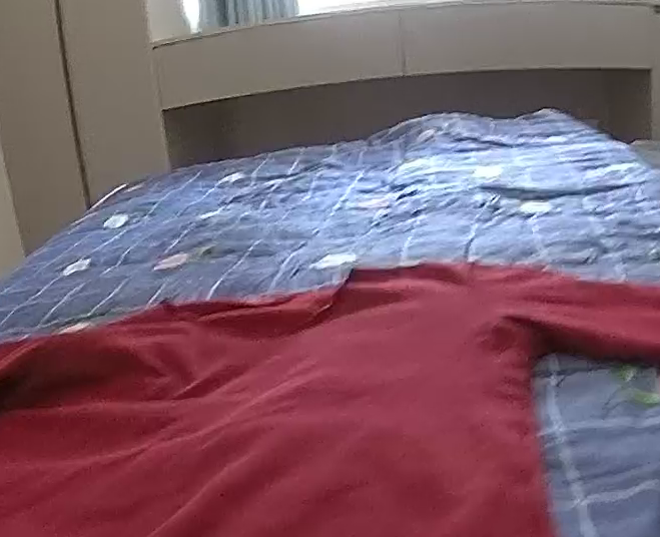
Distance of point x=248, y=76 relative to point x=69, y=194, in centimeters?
64.9 cm
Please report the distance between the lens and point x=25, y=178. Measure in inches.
87.3 in
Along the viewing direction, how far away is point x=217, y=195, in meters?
1.289 m
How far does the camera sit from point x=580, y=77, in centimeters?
202.1 cm
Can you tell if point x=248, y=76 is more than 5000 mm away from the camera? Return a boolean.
False
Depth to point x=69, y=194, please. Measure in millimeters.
2217 mm
